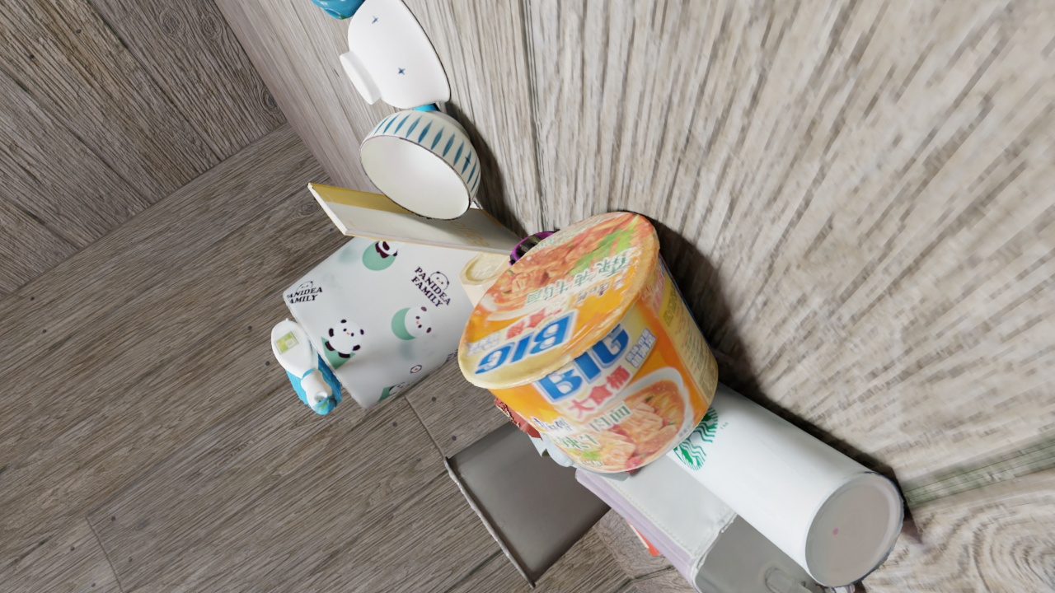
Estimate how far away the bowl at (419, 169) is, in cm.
72.6
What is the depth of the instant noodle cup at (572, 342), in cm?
49.6
